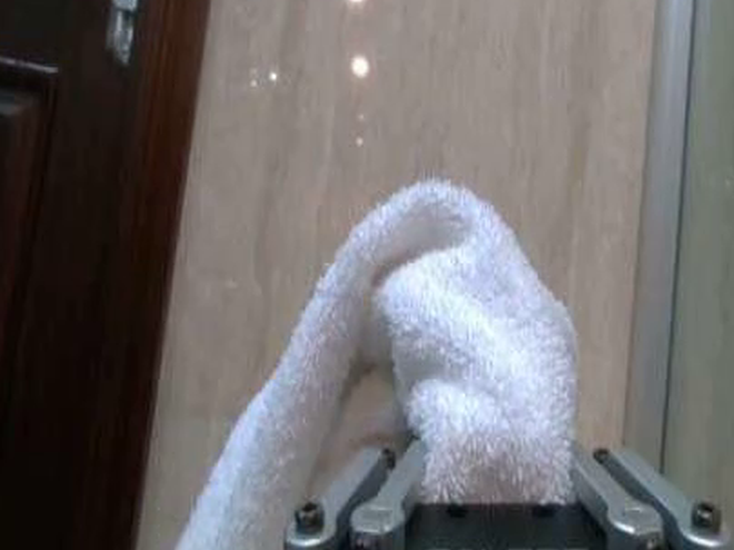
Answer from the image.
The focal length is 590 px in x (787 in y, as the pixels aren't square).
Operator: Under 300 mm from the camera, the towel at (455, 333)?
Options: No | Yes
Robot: Yes
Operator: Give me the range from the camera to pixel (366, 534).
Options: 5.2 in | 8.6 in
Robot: 5.2 in
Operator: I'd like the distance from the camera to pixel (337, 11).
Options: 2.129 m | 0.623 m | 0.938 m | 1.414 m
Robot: 0.623 m
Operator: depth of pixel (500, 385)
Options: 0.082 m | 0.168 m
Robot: 0.168 m
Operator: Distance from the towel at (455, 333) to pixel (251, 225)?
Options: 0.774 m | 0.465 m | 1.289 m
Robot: 0.465 m
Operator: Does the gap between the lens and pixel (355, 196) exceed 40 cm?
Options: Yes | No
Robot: Yes
